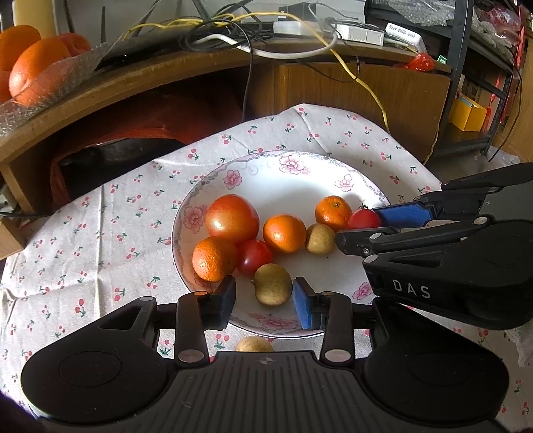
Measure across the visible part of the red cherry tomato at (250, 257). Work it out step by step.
Real span ≈ 2.6 cm
Endpoints: (237, 266), (267, 246)
Apparent span = √((267 − 237)² + (266 − 246)²) = 36 px
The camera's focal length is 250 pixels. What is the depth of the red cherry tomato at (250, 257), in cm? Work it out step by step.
Distance = focal length × real span ÷ apparent span = 250 × 2.6 ÷ 36 = 18.1 cm
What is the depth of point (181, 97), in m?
0.34
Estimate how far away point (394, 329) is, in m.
0.07
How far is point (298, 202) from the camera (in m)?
0.23
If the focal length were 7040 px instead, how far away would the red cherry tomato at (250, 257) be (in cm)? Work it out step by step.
Distance = focal length × real span ÷ apparent span = 7040 × 2.6 ÷ 36 = 508.4 cm
